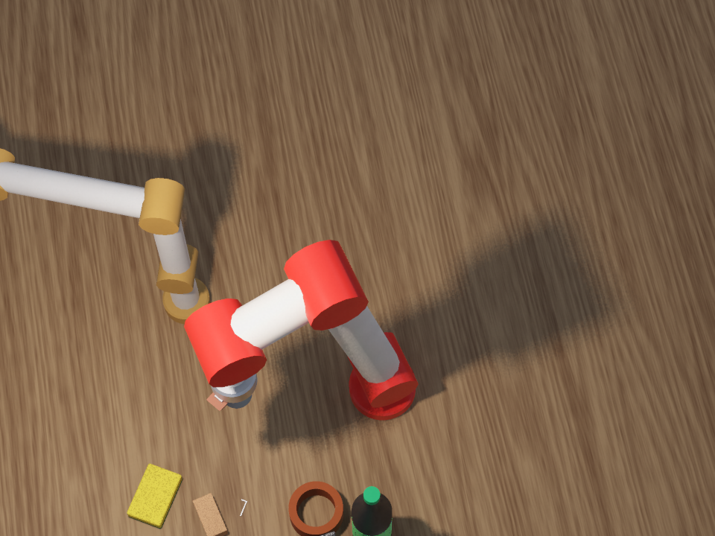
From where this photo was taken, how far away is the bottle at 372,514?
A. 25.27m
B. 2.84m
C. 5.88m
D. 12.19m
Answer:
B
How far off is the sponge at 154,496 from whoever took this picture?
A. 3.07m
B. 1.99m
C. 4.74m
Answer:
A
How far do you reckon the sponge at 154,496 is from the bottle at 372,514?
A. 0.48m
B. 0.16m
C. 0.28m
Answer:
A
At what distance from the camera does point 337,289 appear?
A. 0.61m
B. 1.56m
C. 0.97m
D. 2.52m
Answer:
D
